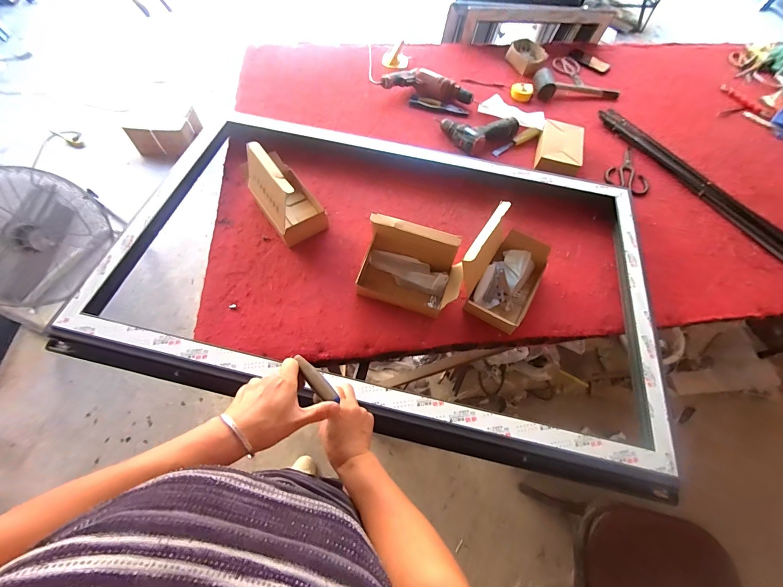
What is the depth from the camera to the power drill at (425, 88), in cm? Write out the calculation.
Opposite edges: (382, 76), (472, 98)
True size across the line of sight ≈ 30.0 cm
Apparent size = √((472 − 382)² + (98 − 76)²) = 93 px
Focal length ≈ 330 px
Depth = focal length × true size / apparent size = 330 × 30.0 / 93 = 106.5 cm
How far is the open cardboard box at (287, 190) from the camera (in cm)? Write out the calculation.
Opposite edges: (246, 143), (313, 236)
True size across the line of sight ≈ 26.1 cm
Apparent size = √((313 − 246)² + (236 − 143)²) = 115 px
Depth = focal length × true size / apparent size = 330 × 26.1 / 115 = 74.9 cm
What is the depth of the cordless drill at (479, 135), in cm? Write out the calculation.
Opposite edges: (440, 128), (519, 127)
True size across the line of sight ≈ 23.8 cm
Apparent size = √((519 − 440)² + (128 − 127)²) = 79 px
Depth = focal length × true size / apparent size = 330 × 23.8 / 79 = 99.4 cm
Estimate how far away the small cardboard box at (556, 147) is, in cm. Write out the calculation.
Opposite edges: (565, 122), (555, 173)
True size across the line of sight ≈ 15.2 cm
Apparent size = √((565 − 555)² + (173 − 122)²) = 52 px
Depth = focal length × true size / apparent size = 330 × 15.2 / 52 = 96.5 cm
